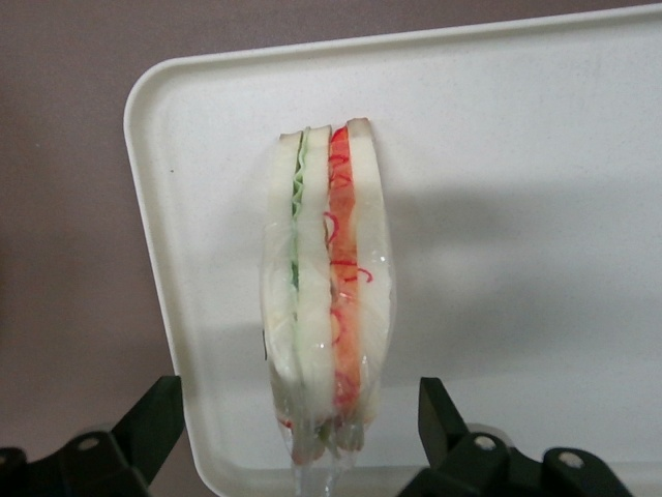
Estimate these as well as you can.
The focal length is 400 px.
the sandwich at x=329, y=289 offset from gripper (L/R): 1 cm to the right
